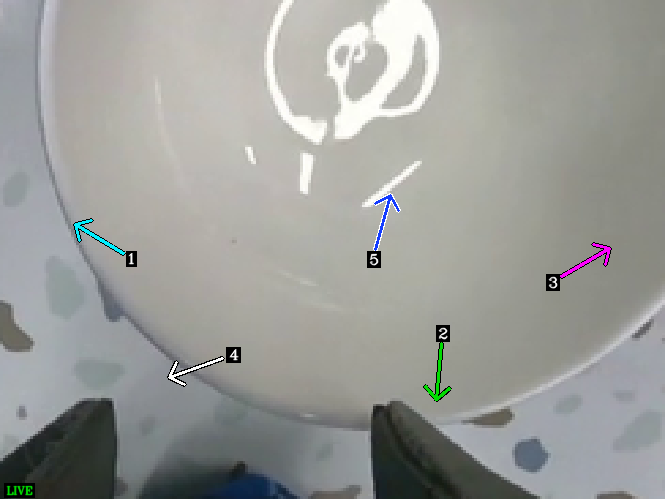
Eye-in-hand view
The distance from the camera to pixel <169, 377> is 28.1 centimeters.
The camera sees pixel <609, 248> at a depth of 16.2 centimeters.
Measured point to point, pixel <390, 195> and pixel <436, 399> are 5.7 centimeters apart.
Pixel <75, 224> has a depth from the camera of 12.8 centimeters.
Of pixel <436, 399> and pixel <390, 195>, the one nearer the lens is pixel <436, 399>.
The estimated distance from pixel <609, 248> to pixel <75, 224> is 9.5 centimeters.
